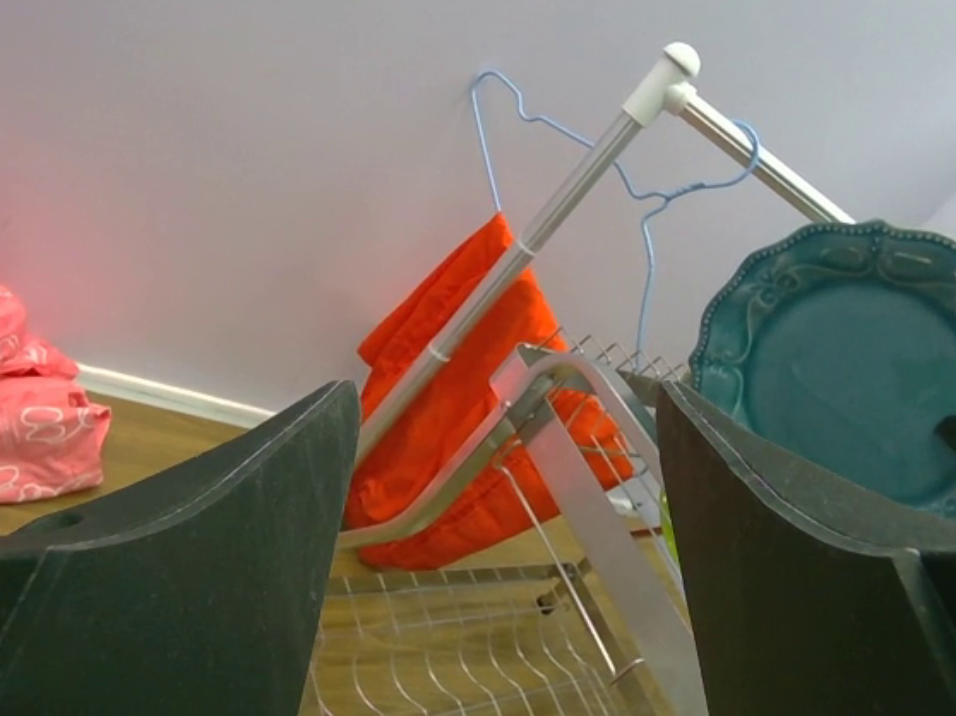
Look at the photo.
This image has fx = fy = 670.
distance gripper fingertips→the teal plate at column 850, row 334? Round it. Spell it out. thirty-three centimetres
